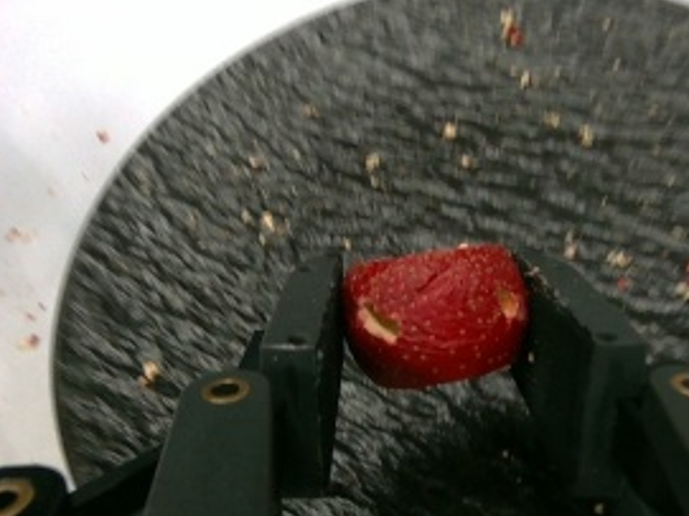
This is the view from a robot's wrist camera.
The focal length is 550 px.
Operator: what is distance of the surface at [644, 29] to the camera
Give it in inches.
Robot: 6.3 inches
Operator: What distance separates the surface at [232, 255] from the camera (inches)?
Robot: 6.6 inches
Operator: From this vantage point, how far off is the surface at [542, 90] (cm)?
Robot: 16.8 centimetres
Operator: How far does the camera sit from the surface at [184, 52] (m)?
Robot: 0.268 metres
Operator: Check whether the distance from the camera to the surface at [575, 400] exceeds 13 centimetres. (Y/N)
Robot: N
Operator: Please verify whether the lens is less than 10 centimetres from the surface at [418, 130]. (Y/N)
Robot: N
